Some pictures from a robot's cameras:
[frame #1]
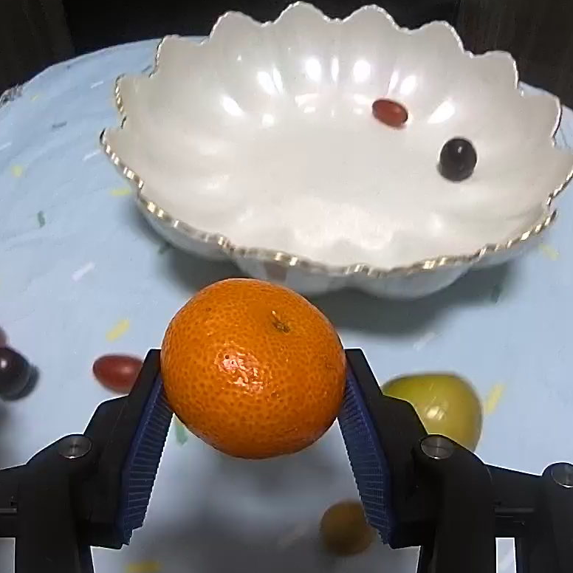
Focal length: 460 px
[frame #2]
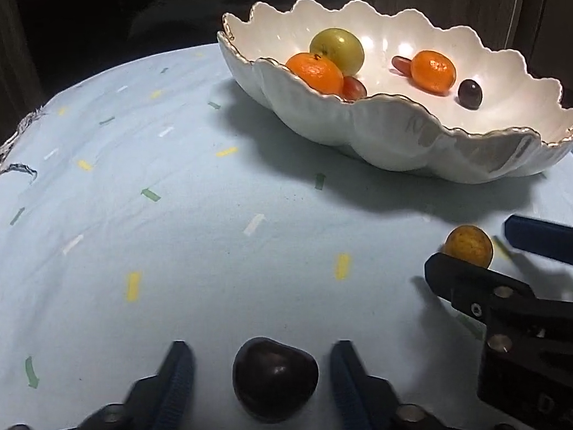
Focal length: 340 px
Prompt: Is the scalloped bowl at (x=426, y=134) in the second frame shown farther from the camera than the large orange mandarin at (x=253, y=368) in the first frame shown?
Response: Yes.

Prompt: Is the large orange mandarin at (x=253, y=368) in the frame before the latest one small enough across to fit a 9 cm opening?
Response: Yes.

